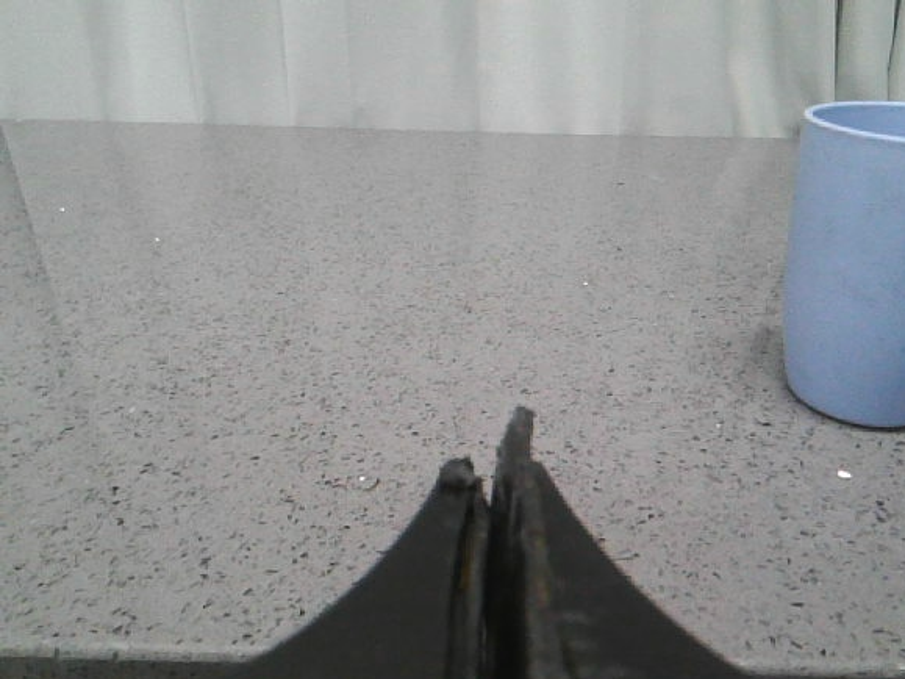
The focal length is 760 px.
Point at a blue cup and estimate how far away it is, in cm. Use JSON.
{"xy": [894, 235], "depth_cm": 24.0}
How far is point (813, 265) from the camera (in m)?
0.267
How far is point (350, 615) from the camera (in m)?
0.073
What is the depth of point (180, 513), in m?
0.233
